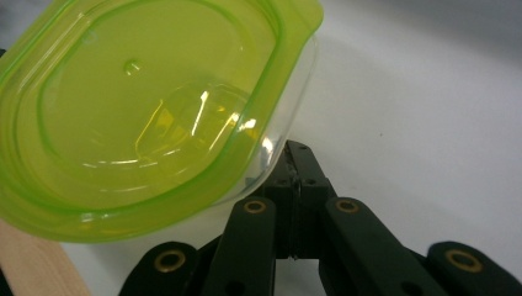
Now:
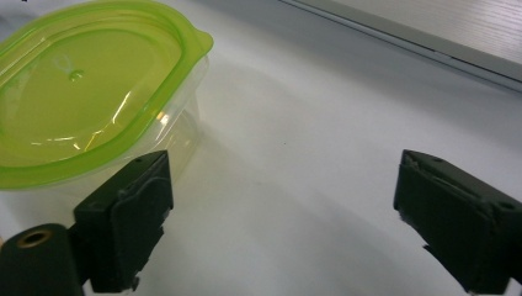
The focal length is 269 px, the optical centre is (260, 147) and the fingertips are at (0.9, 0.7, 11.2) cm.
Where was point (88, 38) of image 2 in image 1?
[134, 11]
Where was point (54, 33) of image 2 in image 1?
[94, 6]
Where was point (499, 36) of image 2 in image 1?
out of view
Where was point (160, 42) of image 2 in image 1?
[235, 13]
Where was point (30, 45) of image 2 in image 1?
[66, 24]
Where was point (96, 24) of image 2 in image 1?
out of view
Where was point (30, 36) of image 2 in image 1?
[65, 12]
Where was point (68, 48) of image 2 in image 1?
[114, 27]
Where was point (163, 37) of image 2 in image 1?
[237, 6]
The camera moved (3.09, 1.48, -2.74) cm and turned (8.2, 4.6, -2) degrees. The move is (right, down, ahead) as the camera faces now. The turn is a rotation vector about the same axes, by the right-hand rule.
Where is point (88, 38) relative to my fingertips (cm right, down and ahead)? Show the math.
In image 1: (134, 11)
Lens distortion: small
Without the rotation = (134, 11) rotated by (-8.2, -4.6, 2) degrees = (119, 48)
Shift in x = 119 - 88 = 31 px
Pixels from centre = 119 - 260 = -141 px
Depth = (focal length * move right - pixels from centre * move ahead) / shift = (269 * 3.09 - (-141) * (-2.74)) / 31 = (831.21 - 386.34) / 31 = 444.87 / 31 = 14.4 cm
Right of the camera ~ -9.4 cm
Down from the camera ~ -5.9 cm
Offset = (right, down, depth) - fingertips = (-9.4, -5.9, 14.4) - (0.9, 0.7, 11.2) = (-10.3, -6.6, 3.2) cm
If I closed now, would that point be between the fingertips? no
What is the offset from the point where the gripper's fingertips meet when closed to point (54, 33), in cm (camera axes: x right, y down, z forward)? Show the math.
In image 1: (94, 6)
Lens distortion: small
Without the rotation = (94, 6) rotated by (-8.2, -4.6, 2) degrees = (79, 40)
Shift in x = 79 - 54 = 25 px
Pixels from centre = 79 - 260 = -181 px
Depth = (focal length * move right - pixels from centre * move ahead) / shift = (269 * 3.09 - (-181) * (-2.74)) / 25 = (831.21 - 495.94) / 25 = 335.27 / 25 = 13.4 cm
Right of the camera = (x - centre x) * depth / focal length = (54 - 260) * 13.4 / 269 = -10.3 cm
Down from the camera = (y - centre y) * depth / focal length = (33 - 147) * 13.4 / 269 = -5.7 cm
Offset = (right, down, depth) - fingertips = (-10.3, -5.7, 13.4) - (0.9, 0.7, 11.2) = (-11.2, -6.4, 2.2) cm
If I closed now, would that point be between the fingertips? no
